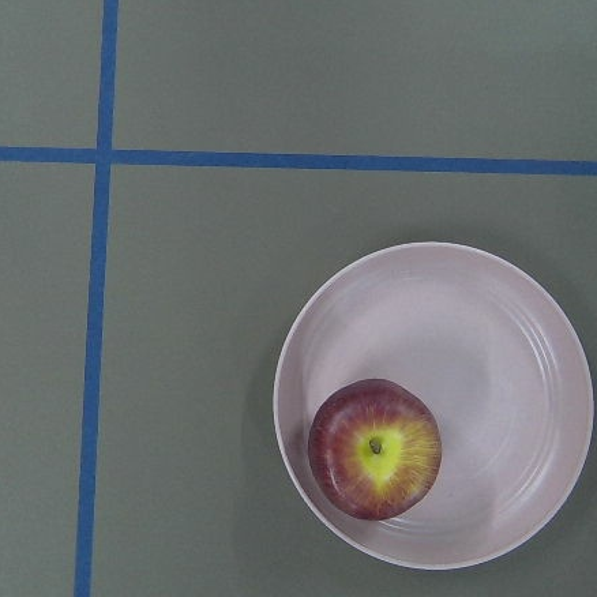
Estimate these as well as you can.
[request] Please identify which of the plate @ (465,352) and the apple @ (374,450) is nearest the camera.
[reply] The apple.
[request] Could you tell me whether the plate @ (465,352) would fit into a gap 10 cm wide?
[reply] Nope.
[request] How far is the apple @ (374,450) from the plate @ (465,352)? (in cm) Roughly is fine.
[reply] 11 cm.
